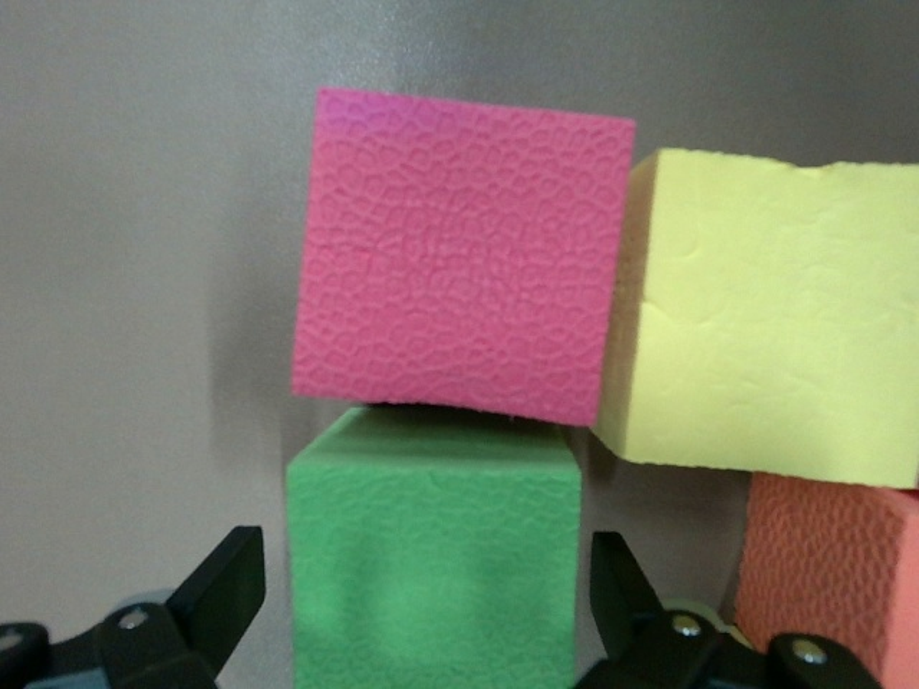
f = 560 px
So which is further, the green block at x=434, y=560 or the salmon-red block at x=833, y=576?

the salmon-red block

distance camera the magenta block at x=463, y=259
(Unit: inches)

4.2 in

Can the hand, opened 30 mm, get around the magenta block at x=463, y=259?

no

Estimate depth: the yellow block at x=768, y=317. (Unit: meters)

0.107 m

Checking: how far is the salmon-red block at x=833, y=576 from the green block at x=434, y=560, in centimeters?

9.6 cm

